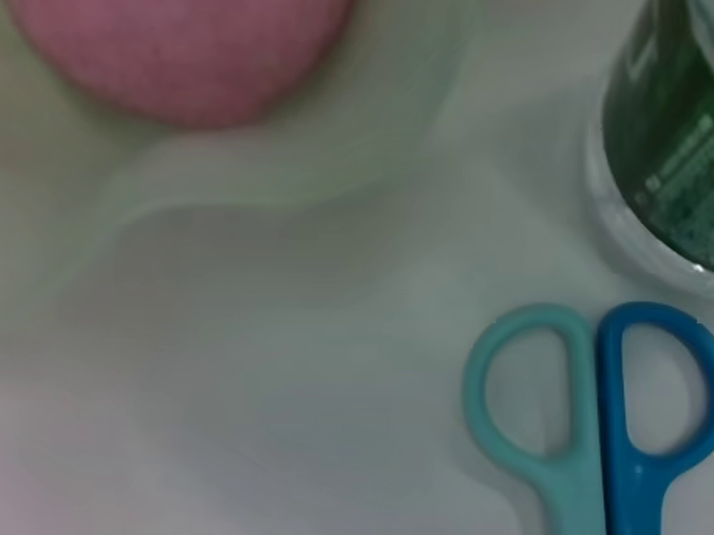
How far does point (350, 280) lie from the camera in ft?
0.66

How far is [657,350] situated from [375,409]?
60 mm

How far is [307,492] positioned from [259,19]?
93 mm

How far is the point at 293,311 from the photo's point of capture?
0.660ft

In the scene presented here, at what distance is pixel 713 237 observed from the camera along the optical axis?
15.3 cm

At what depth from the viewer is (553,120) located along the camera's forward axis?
0.677 ft

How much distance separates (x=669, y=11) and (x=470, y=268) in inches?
3.17

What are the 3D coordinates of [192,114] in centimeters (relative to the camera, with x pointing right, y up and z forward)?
(-3.1, 2.9, 18.2)

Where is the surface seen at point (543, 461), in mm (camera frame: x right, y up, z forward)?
(37, -39, 188)

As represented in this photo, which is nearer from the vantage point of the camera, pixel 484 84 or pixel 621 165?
pixel 621 165

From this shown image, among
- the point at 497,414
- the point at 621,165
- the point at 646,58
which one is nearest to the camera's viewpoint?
the point at 646,58

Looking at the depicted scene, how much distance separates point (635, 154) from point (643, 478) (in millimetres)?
67

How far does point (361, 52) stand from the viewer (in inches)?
7.23

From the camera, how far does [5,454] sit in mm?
199

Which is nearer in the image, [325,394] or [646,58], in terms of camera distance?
[646,58]

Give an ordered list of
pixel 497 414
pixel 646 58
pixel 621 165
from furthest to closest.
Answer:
1. pixel 497 414
2. pixel 621 165
3. pixel 646 58

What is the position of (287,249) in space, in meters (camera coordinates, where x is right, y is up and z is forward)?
(-0.015, 0.004, 0.204)

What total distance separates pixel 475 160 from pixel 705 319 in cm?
5.9

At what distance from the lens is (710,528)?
186 mm

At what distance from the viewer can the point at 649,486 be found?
0.608 ft

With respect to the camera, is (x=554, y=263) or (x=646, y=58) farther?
(x=554, y=263)

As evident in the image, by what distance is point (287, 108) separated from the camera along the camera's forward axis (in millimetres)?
189

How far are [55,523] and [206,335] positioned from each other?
0.05m
